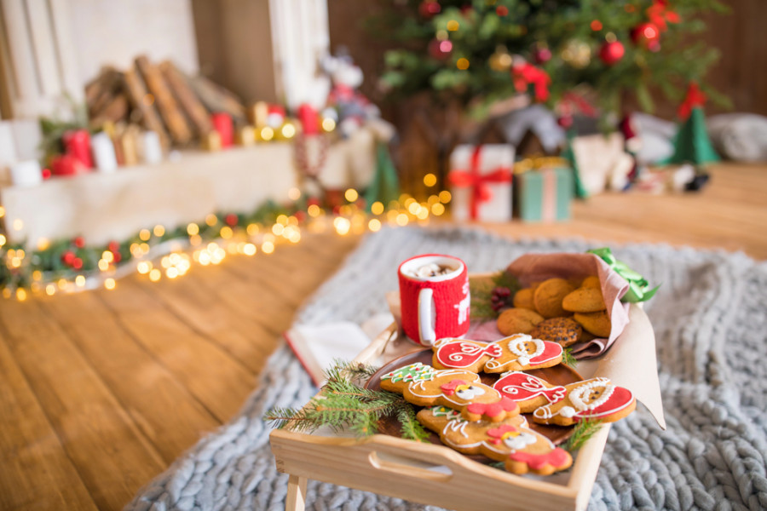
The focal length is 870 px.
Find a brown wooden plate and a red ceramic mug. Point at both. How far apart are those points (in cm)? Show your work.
Brown wooden plate: pixel (487, 379), depth ~ 85.5 cm
Red ceramic mug: pixel (434, 297), depth ~ 92.1 cm
Gap in the image plane ~ 9.1 cm
Depth gap = 92.1 - 85.5 = 6.6 cm
Total distance = sqrt(gap in the image plane**2 + depth gap**2) = sqrt(9.1**2 + 6.6**2) = 11.2 cm
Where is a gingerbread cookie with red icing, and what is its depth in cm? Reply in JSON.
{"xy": [498, 440], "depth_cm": 74.3}
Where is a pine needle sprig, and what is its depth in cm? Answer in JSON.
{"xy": [348, 407], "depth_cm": 78.9}
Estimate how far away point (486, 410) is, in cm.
76.8
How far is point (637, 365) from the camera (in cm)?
86.4
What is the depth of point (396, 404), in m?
0.822
